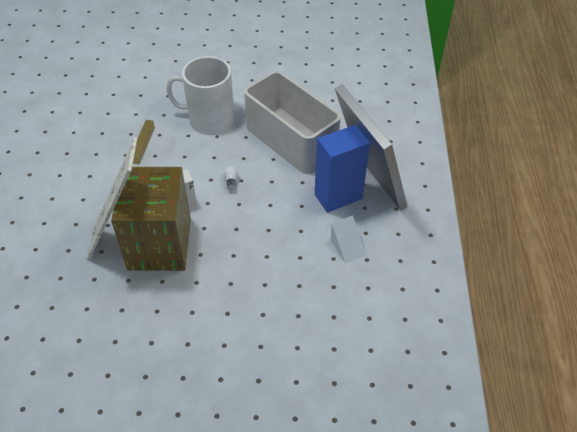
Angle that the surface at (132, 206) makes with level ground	0°
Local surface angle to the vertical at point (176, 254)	0°
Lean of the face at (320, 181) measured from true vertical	0°
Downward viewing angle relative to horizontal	52°
